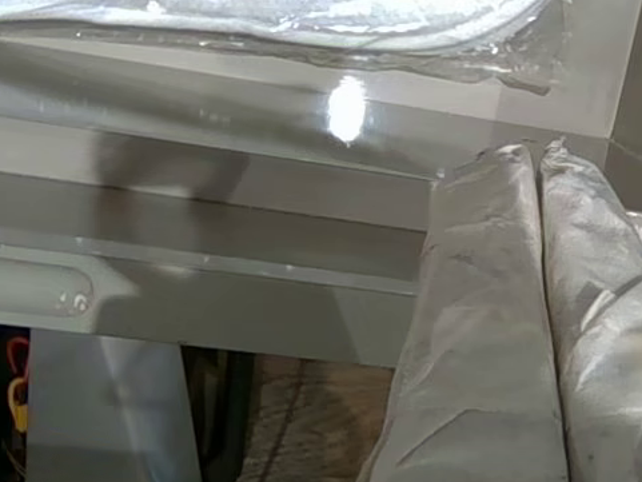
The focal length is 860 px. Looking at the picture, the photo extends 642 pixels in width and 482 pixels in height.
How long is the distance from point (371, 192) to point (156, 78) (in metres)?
0.148

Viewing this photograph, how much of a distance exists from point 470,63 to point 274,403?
1.973ft

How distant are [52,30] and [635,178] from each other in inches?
9.20

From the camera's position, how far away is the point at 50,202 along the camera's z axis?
0.219m

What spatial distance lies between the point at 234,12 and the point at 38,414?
0.338 metres

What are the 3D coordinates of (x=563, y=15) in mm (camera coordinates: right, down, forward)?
(105, -98, 359)

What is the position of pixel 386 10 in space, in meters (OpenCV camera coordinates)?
(0.026, -0.091, 0.336)

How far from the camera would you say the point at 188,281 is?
0.631ft

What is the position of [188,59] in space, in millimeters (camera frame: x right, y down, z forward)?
(-53, -76, 370)

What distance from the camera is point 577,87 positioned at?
0.381m

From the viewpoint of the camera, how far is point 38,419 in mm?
577

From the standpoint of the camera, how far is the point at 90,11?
1.128 ft

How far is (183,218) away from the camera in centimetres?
22.1

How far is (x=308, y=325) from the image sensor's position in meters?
0.194

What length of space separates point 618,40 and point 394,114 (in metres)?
0.108

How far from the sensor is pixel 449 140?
0.370 m

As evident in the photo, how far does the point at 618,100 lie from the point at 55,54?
24.2cm

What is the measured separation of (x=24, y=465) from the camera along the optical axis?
0.593 meters
